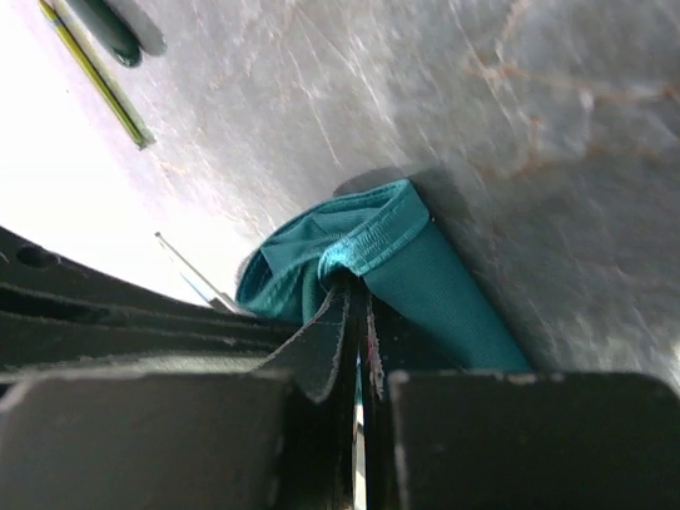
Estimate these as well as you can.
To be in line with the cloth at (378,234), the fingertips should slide 0.004 m to the right.
